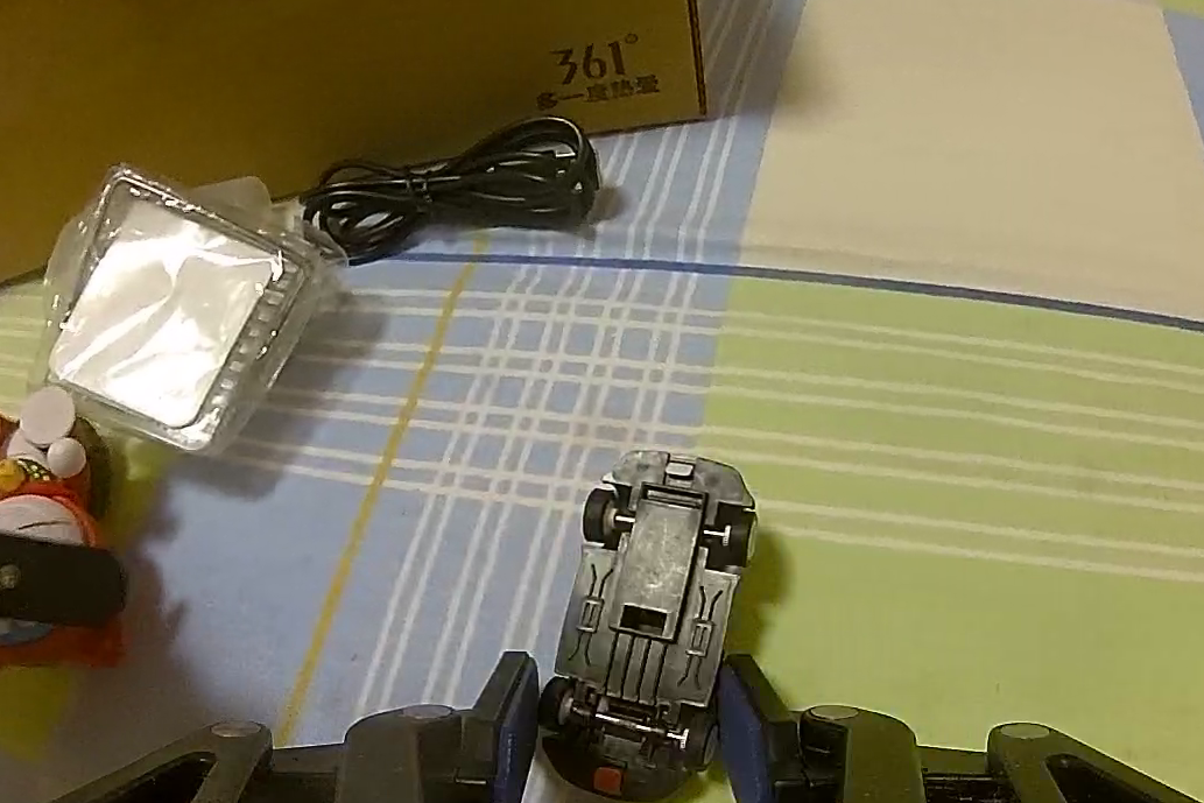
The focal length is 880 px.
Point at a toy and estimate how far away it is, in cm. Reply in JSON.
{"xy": [626, 710], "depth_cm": 13.8}
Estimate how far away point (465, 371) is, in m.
0.223
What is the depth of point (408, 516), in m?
0.202
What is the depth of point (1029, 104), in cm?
24.5
